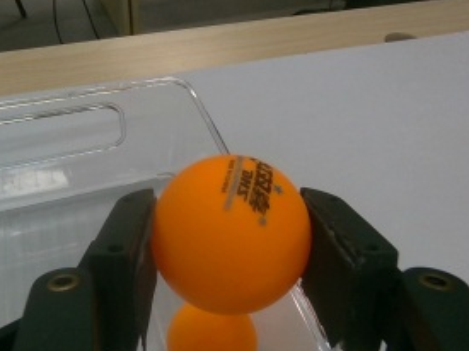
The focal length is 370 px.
viewer distance to the orange ball at column 232, row 225 = 7.1 centimetres
the orange ball at column 232, row 225 width (real) = 3.4 centimetres
